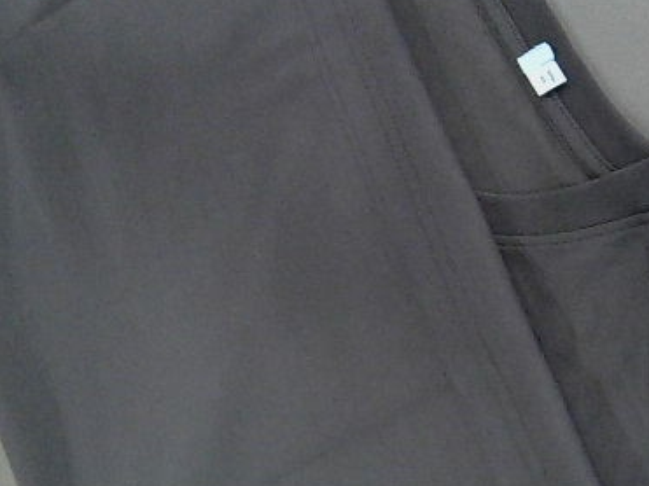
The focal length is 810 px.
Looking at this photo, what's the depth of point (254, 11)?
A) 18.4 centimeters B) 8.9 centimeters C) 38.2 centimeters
C

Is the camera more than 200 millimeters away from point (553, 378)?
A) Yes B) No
A

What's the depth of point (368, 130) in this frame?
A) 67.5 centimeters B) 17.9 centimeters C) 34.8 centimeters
C

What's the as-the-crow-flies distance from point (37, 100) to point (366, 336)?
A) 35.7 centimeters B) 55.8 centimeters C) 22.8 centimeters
C

